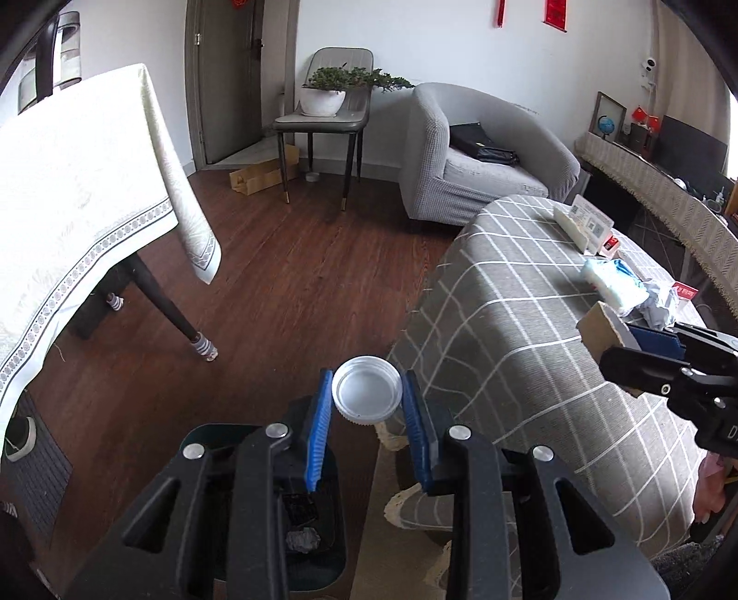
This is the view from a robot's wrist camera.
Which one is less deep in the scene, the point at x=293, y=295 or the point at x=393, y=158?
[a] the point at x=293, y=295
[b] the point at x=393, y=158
a
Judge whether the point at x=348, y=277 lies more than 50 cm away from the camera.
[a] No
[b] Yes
b
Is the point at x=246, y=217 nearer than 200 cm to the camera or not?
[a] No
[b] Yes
b
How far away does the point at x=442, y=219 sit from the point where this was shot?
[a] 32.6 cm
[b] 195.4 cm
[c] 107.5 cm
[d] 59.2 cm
c
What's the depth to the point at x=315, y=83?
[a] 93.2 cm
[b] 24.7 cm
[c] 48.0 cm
a
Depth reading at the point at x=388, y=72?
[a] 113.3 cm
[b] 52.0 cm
a
